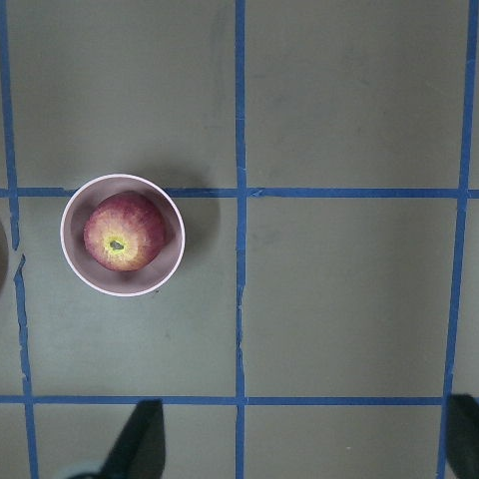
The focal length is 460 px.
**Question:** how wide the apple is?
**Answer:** 0.077 m

